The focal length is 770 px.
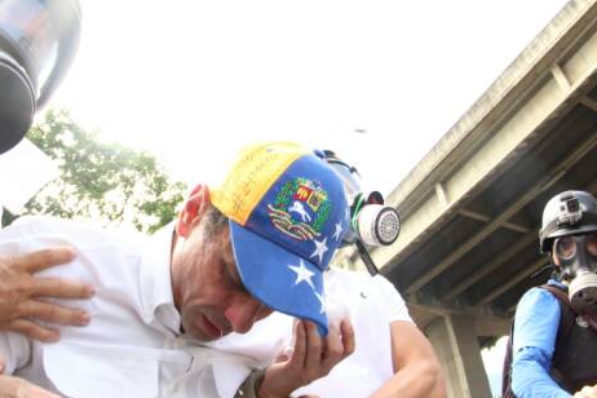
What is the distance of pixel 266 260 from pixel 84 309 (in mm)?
395

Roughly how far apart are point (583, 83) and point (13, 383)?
13408mm

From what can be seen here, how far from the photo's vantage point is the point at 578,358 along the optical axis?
3.55m

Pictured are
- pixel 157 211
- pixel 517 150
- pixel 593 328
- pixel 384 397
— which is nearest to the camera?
pixel 384 397

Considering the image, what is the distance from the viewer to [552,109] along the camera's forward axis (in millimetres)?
13973

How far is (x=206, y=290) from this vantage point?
1644 millimetres

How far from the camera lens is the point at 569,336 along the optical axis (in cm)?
360

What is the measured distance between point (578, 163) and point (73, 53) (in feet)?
52.8

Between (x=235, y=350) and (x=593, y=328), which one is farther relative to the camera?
(x=593, y=328)

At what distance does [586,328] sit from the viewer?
11.8ft

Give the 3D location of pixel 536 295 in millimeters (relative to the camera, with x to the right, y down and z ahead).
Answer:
(1096, 447, 3669)

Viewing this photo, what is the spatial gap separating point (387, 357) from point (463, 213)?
1488cm

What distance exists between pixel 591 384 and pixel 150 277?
2.49 metres

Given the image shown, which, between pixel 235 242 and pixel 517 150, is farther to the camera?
pixel 517 150

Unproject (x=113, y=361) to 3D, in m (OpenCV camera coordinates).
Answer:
(-0.39, 0.34, 1.57)

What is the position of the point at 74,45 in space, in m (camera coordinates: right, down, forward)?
(-0.52, -0.35, 1.72)

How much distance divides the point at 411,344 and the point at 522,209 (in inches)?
629

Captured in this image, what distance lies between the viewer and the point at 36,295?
1.40 meters

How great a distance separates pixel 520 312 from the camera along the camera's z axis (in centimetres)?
369

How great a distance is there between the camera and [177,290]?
5.52 ft

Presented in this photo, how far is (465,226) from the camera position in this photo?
1777 centimetres

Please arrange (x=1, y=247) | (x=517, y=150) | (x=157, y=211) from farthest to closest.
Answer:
(x=157, y=211)
(x=517, y=150)
(x=1, y=247)

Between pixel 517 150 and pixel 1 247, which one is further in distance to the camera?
pixel 517 150
